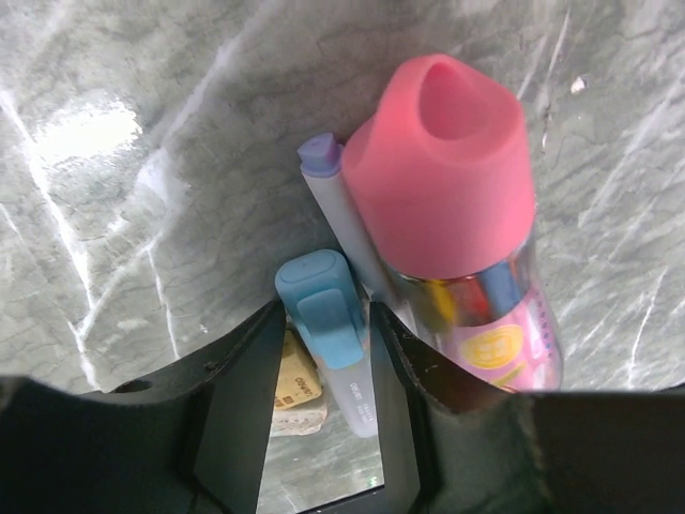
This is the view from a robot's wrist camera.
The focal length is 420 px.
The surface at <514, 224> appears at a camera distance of 92 millimeters.
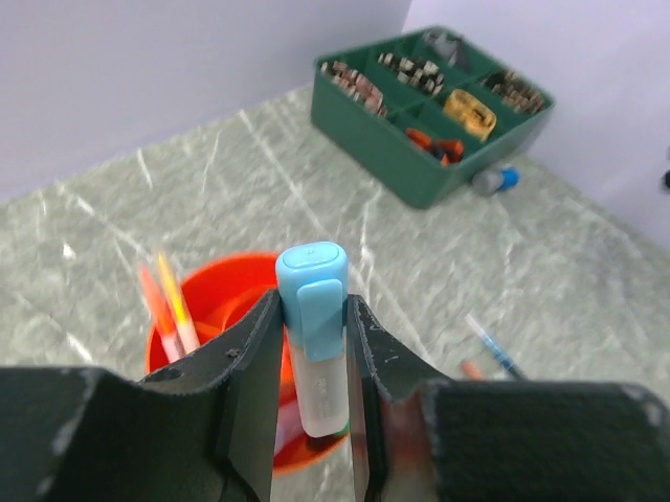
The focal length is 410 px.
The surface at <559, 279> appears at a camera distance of 499 millimeters.
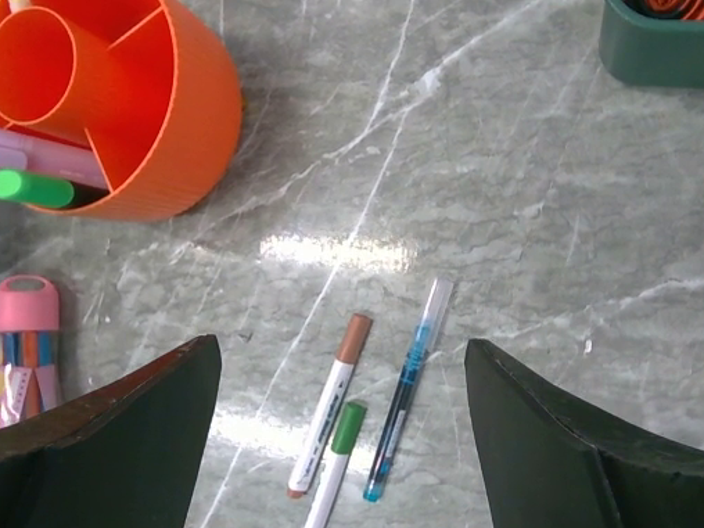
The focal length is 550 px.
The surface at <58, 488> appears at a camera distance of 72 millimeters.
